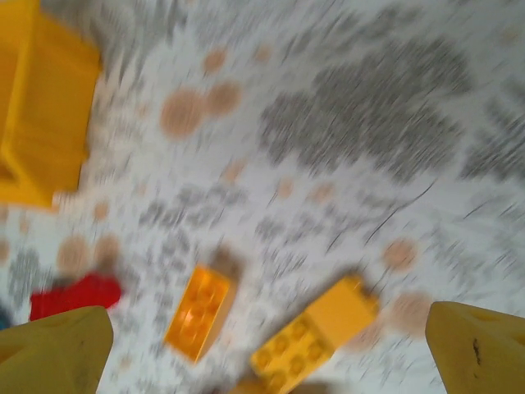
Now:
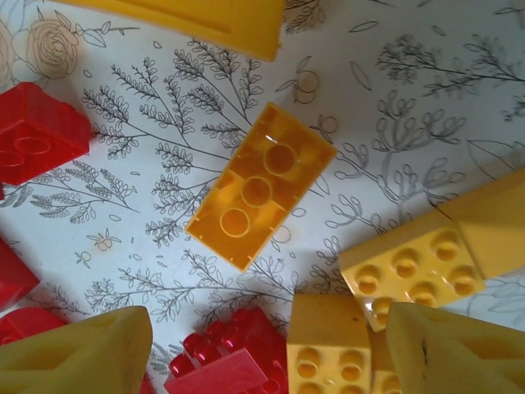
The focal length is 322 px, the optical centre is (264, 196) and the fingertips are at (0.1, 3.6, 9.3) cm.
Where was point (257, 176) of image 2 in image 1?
[195, 306]
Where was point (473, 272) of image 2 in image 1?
[321, 343]
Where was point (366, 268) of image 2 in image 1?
[262, 352]
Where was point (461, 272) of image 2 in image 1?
[313, 345]
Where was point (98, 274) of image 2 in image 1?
[123, 384]
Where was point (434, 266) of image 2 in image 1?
[297, 344]
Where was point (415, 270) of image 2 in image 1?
[288, 348]
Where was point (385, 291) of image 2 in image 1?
[274, 365]
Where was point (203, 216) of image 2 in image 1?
[171, 331]
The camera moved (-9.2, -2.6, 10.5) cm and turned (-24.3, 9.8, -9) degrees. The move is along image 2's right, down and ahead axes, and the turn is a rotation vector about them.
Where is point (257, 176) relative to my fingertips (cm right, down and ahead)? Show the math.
Match in image 1: (195, 306)
Lens distortion: small
Without the rotation = (195, 306) rotated by (24.3, -9.8, 9) degrees = (133, 151)
Shift in x = 133 - 257 = -124 px
Pixels from centre = 133 - 264 = -131 px
Depth = (focal length * move right - pixels from centre * move ahead) / shift = (322 * (-9.2) - (-131) * 10.5) / (-124) = (-2962.4 - (-1375.5)) / (-124) = -1586.9 / (-124) = 12.8 cm
Right of the camera = (x - centre x) * depth / focal length = (257 - 264) * 12.8 / 322 = -0.3 cm
Down from the camera = (y - centre y) * depth / focal length = (176 - 196) * 12.8 / 322 = -0.8 cm
Offset = (right, down, depth) - fingertips = (-0.3, -0.8, 12.8) - (0.1, 3.6, 9.3) = (-0.4, -4.4, 3.5) cm
Between the fingers? no
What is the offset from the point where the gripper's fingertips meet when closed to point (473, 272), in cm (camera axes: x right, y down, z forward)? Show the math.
Match in image 1: (321, 343)
Lens distortion: small
Without the rotation = (321, 343) rotated by (24.3, -9.8, 9) degrees = (251, 199)
Shift in x = 251 - 473 = -222 px
Pixels from centre = 251 - 264 = -13 px
Depth = (focal length * move right - pixels from centre * move ahead) / shift = (322 * (-9.2) - (-13) * 10.5) / (-222) = (-2962.4 - (-136.5)) / (-222) = -2825.9 / (-222) = 12.7 cm
Right of the camera: about 8.4 cm
Down from the camera: about 3.0 cm
Offset = (right, down, depth) - fingertips = (8.4, 3.0, 12.7) - (0.1, 3.6, 9.3) = (8.3, -0.6, 3.4) cm
Between the fingers? no
